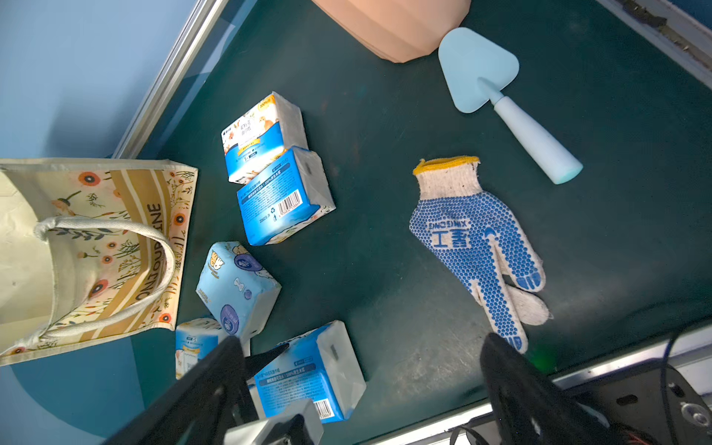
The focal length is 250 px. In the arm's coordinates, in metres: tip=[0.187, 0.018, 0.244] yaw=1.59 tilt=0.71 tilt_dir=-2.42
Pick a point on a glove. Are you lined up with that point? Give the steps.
Glove: pixel (463, 223)
Where the gripper would land if it went straight down: (450, 270)
Offset right in the image ≈ 0.014 m
Offset up in the image ≈ 0.051 m
Image right, in the arm's axes = (cos(yaw), sin(yaw)) = (cos(1.59), sin(1.59)) = (-0.019, 1.000)
Image up, in the arm's axes = (-sin(yaw), cos(yaw)) = (-1.000, -0.019)
Move = offset right × image right + offset up × image up = 0.014 × (-0.019, 1.000) + 0.051 × (-1.000, -0.019) = (-0.051, 0.013) m
Goal = tip + move = (0.187, 0.018) + (-0.051, 0.013) = (0.136, 0.031) m
Length of the move = √((-0.051)² + 0.013²) = 0.053 m
Lined up (within 0.02 m)? 0.053 ≥ 0.02, so no
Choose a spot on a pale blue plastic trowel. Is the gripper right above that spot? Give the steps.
Pale blue plastic trowel: pixel (480, 67)
Where the gripper would land if it went straight down: (450, 270)
Offset right in the image ≈ 0.035 m
Offset up in the image ≈ 0.219 m
Image right, in the arm's axes = (cos(yaw), sin(yaw)) = (cos(1.59), sin(1.59)) = (-0.019, 1.000)
Image up, in the arm's axes = (-sin(yaw), cos(yaw)) = (-1.000, -0.019)
Move = offset right × image right + offset up × image up = 0.035 × (-0.019, 1.000) + 0.219 × (-1.000, -0.019) = (-0.220, 0.031) m
Goal = tip + move = (0.187, 0.018) + (-0.220, 0.031) = (-0.033, 0.049) m
Length of the move = √((-0.220)² + 0.031²) = 0.222 m
Lined up (within 0.02 m)? 0.222 ≥ 0.02, so no
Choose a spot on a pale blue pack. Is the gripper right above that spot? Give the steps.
Pale blue pack: pixel (285, 198)
Where the gripper would land if it went straight down: (450, 270)
Offset right in the image ≈ -0.207 m
Offset up in the image ≈ 0.083 m
Image right, in the arm's axes = (cos(yaw), sin(yaw)) = (cos(1.59), sin(1.59)) = (-0.019, 1.000)
Image up, in the arm's axes = (-sin(yaw), cos(yaw)) = (-1.000, -0.019)
Move = offset right × image right + offset up × image up = -0.207 × (-0.019, 1.000) + 0.083 × (-1.000, -0.019) = (-0.079, -0.209) m
Goal = tip + move = (0.187, 0.018) + (-0.079, -0.209) = (0.108, -0.191) m
Length of the move = √((-0.079)² + (-0.209)²) = 0.223 m
Lined up (within 0.02 m)? 0.223 ≥ 0.02, so no
